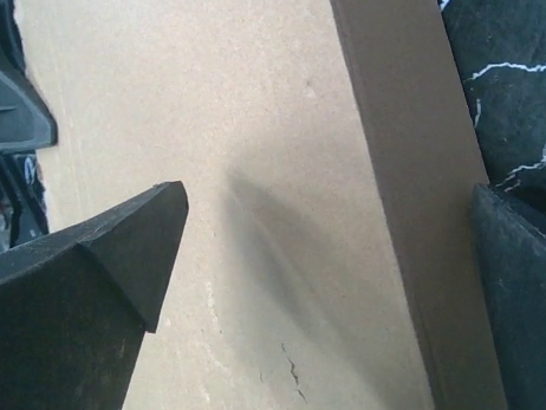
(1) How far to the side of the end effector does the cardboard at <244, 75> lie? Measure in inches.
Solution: 1.0 inches left
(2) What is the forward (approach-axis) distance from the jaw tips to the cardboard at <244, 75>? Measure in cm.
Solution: 3.5 centimeters
